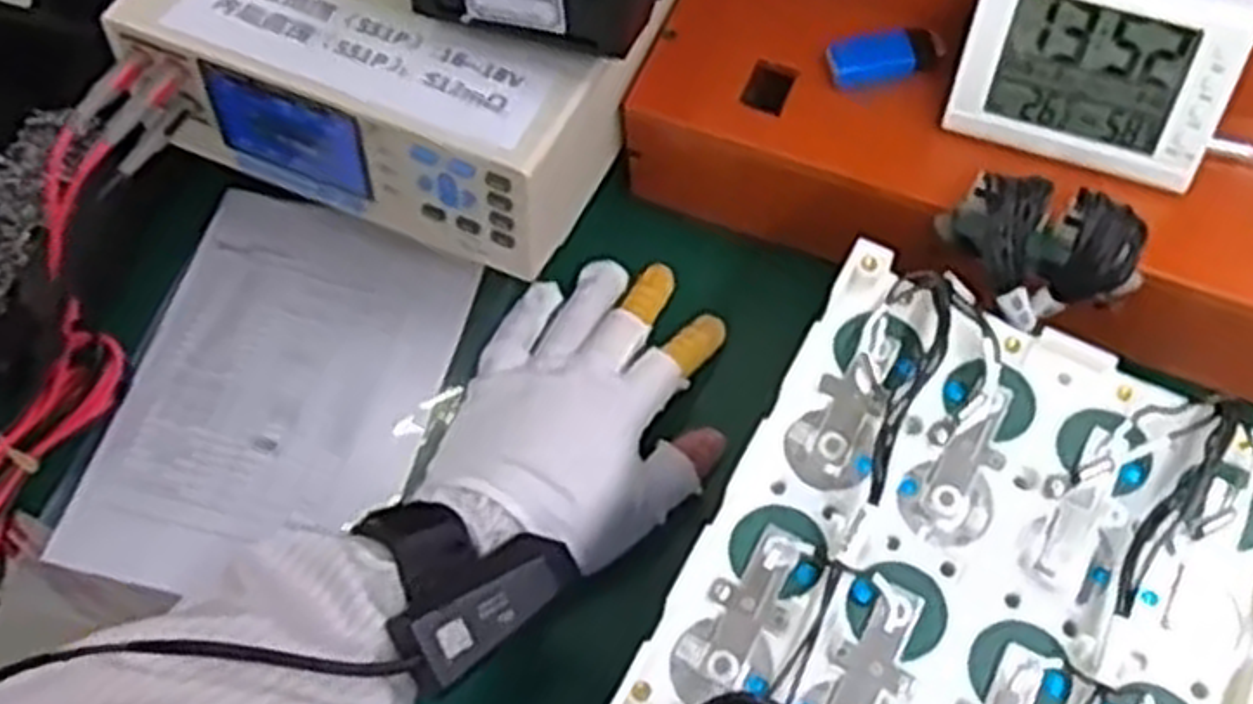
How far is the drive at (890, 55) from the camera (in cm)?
58.2
